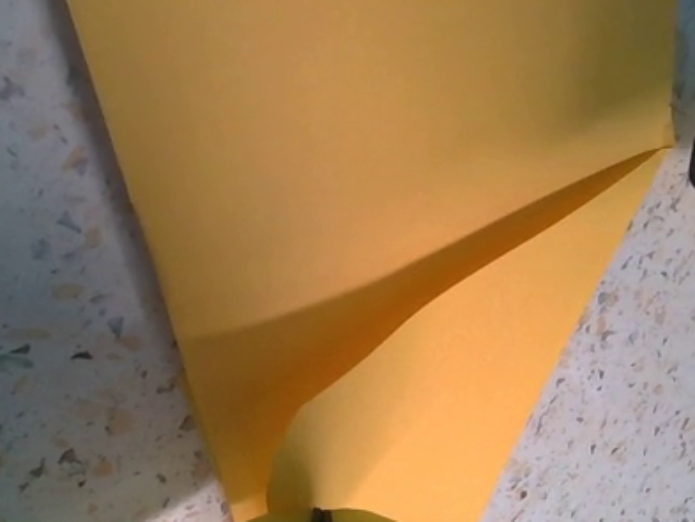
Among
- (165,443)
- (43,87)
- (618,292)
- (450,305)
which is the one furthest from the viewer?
(618,292)

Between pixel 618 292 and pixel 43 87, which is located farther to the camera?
pixel 618 292

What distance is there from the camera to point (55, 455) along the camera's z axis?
3.37 inches

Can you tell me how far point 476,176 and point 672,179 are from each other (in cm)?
5.7

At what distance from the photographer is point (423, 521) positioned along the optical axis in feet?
0.42

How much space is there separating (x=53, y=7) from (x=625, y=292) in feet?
0.40

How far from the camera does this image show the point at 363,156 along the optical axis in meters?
0.10

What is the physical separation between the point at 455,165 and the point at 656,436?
0.10 m

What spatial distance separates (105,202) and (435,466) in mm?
78

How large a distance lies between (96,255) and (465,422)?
7.5 centimetres

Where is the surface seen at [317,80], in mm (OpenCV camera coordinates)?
(-4, -24, 91)

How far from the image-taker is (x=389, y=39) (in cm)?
9.6

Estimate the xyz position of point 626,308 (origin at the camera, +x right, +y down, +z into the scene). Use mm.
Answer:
(60, 10, 149)

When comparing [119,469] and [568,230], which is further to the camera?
[568,230]

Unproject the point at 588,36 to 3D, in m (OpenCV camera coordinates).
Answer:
(0.040, -0.037, 0.118)

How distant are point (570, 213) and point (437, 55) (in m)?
0.04

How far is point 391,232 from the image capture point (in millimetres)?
105

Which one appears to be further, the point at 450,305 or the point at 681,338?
the point at 681,338

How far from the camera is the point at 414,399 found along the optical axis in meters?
0.12

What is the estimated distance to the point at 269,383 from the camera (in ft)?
0.33

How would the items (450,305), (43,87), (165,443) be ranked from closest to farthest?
(43,87) → (165,443) → (450,305)

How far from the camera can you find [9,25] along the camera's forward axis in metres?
0.07

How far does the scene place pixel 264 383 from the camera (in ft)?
0.33
